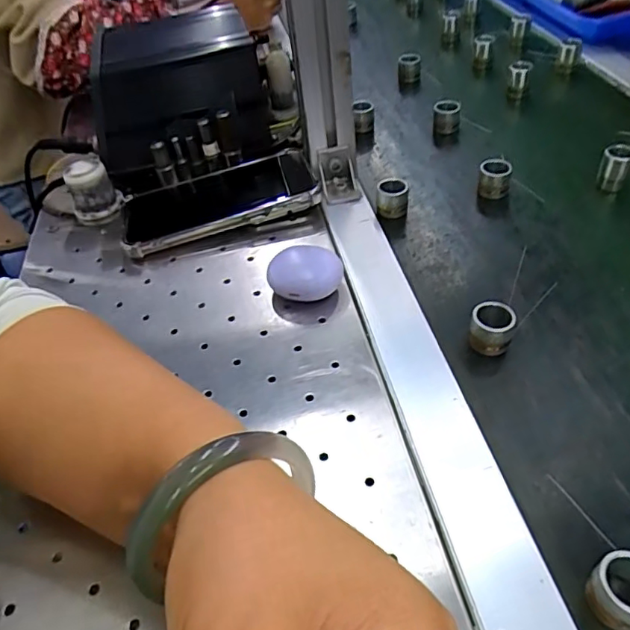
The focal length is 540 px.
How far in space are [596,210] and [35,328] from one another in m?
0.406

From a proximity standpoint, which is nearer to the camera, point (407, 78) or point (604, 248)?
point (604, 248)

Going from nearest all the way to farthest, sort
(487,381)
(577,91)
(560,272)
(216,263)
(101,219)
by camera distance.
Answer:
1. (487,381)
2. (560,272)
3. (216,263)
4. (101,219)
5. (577,91)

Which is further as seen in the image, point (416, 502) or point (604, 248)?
point (604, 248)

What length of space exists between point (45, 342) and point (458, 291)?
25.8 centimetres

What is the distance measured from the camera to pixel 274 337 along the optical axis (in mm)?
371

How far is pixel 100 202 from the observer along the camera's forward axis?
0.479 metres

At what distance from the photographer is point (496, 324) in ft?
1.061

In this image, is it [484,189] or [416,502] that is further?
[484,189]

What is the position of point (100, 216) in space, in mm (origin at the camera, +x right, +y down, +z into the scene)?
(-193, -88, 483)

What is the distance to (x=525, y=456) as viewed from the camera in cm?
28.2

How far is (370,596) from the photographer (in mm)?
138

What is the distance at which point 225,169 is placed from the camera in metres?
0.479

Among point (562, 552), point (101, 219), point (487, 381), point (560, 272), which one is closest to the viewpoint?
point (562, 552)

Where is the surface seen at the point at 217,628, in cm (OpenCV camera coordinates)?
(-2.4, 7.7, 13.2)

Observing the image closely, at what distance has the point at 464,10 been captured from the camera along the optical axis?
0.624 m

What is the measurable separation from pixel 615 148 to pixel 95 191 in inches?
16.74

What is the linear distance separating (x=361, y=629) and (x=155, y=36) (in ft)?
1.535

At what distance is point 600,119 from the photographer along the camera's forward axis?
0.525 meters

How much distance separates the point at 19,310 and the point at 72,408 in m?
0.082

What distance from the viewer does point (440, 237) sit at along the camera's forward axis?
0.414 m

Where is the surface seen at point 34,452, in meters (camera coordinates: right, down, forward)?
(-0.124, 0.061, 0.237)

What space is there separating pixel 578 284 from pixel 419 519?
0.200 m
